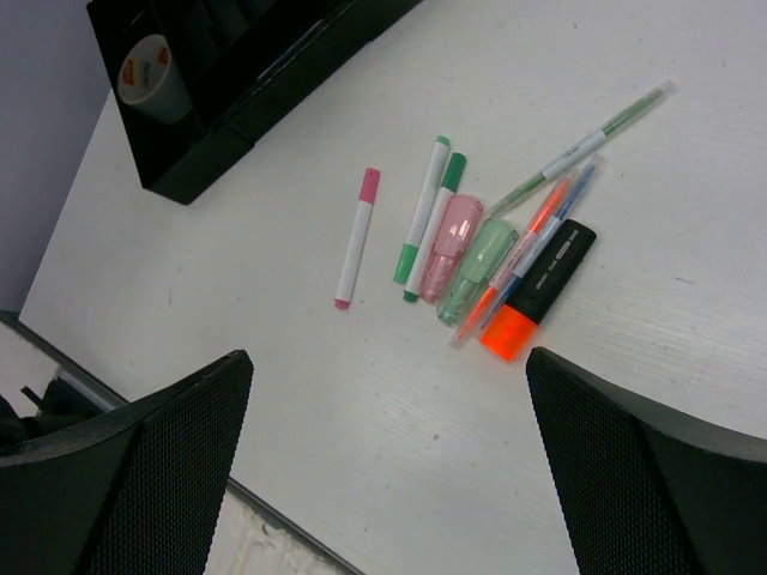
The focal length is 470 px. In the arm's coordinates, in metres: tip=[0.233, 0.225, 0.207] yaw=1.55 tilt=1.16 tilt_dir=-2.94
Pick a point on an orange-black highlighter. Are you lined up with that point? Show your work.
Orange-black highlighter: pixel (539, 288)
Where the gripper would land if it went straight down: (521, 380)
Error right in the image ≈ 0.019 m
Error up in the image ≈ 0.060 m
Image right, in the arm's axes = (cos(yaw), sin(yaw)) = (cos(1.55), sin(1.55)) = (0.021, 1.000)
Image up, in the arm's axes = (-sin(yaw), cos(yaw)) = (-1.000, 0.021)
Move = error right · image right + error up · image up = 0.019 · (0.021, 1.000) + 0.060 · (-1.000, 0.021) = (-0.060, 0.020) m
Target = tip + move = (0.233, 0.225) + (-0.060, 0.020) = (0.173, 0.245) m
Length of the move = √((-0.060)² + 0.020²) = 0.063 m
Lined up (within 0.02 m)? 0.063 ≥ 0.02, so no
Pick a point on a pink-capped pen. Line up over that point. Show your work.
Pink-capped pen: pixel (356, 237)
Where the gripper would land if it went straight down: (521, 380)
Error right in the image ≈ -0.127 m
Error up in the image ≈ 0.120 m
Image right, in the arm's axes = (cos(yaw), sin(yaw)) = (cos(1.55), sin(1.55)) = (0.021, 1.000)
Image up, in the arm's axes = (-sin(yaw), cos(yaw)) = (-1.000, 0.021)
Move = error right · image right + error up · image up = -0.127 · (0.021, 1.000) + 0.120 · (-1.000, 0.021) = (-0.123, -0.124) m
Target = tip + move = (0.233, 0.225) + (-0.123, -0.124) = (0.110, 0.101) m
Length of the move = √((-0.123)² + (-0.124)²) = 0.175 m
Lined up before moving (within 0.02 m)? 0.175 ≥ 0.02, so no
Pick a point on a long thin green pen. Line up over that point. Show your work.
Long thin green pen: pixel (587, 144)
Where the gripper would land if it went straight down: (521, 380)
Error right in the image ≈ 0.058 m
Error up in the image ≈ 0.161 m
Image right, in the arm's axes = (cos(yaw), sin(yaw)) = (cos(1.55), sin(1.55)) = (0.021, 1.000)
Image up, in the arm's axes = (-sin(yaw), cos(yaw)) = (-1.000, 0.021)
Move = error right · image right + error up · image up = 0.058 · (0.021, 1.000) + 0.161 · (-1.000, 0.021) = (-0.160, 0.061) m
Target = tip + move = (0.233, 0.225) + (-0.160, 0.061) = (0.073, 0.286) m
Length of the move = √((-0.160)² + 0.061²) = 0.171 m
Lined up before moving (within 0.02 m)? 0.171 ≥ 0.02, so no
